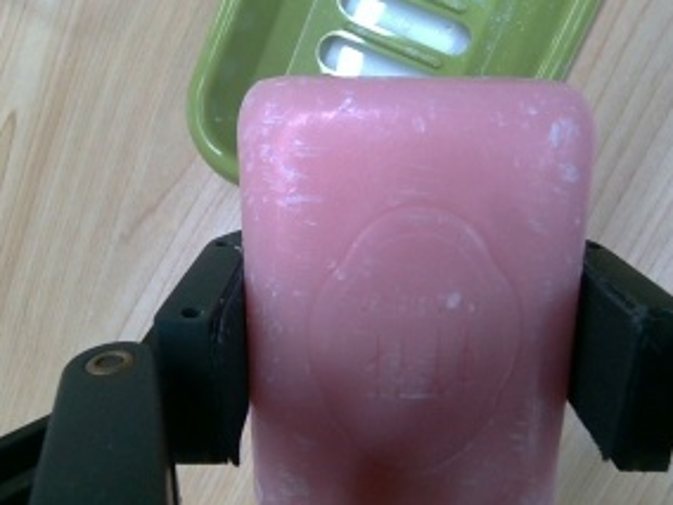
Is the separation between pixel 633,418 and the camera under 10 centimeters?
Yes.
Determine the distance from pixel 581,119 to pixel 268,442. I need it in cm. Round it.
7 centimeters.
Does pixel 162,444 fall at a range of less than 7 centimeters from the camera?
Yes.
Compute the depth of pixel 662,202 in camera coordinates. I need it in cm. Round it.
16 centimeters.
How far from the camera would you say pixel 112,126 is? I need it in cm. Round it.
19 centimeters.
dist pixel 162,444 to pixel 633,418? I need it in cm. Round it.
6 centimeters.
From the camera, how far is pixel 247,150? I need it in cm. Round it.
8 centimeters.
